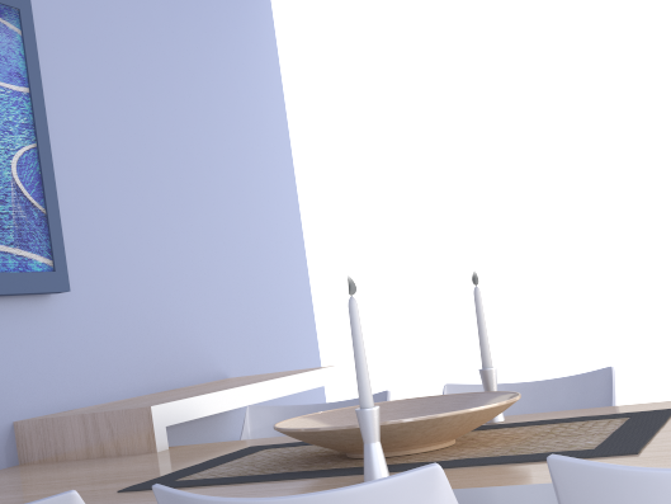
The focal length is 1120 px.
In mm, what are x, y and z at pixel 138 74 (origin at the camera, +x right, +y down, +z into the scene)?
(-702, -632, 4020)

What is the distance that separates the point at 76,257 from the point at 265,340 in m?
1.29

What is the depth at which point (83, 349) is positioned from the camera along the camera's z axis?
11.3 ft

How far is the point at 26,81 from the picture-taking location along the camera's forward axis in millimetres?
3285

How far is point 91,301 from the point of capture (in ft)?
11.6

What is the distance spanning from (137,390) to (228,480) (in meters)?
1.65

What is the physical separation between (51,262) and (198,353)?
0.96m

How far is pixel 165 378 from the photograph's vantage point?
3.86m

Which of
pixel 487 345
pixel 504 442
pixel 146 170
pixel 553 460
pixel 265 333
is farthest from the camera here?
pixel 265 333

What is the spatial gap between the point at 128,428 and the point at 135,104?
4.70 feet

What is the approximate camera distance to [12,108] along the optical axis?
3202 millimetres

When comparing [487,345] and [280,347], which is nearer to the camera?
[487,345]

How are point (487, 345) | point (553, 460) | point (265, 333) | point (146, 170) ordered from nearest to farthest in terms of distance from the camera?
point (553, 460), point (487, 345), point (146, 170), point (265, 333)

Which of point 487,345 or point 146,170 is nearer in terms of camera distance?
point 487,345

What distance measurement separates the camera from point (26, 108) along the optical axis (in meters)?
3.26

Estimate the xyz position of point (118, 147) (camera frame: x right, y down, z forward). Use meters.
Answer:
(-0.74, -0.35, 3.82)

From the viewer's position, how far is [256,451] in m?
2.57

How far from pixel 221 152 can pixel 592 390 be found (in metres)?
2.14

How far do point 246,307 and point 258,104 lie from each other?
0.95 meters

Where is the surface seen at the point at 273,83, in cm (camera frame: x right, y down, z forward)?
(-28, -75, 509)

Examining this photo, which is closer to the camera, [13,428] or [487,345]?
[487,345]

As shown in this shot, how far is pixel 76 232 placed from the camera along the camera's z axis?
3.51 metres

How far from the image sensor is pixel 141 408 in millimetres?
2919
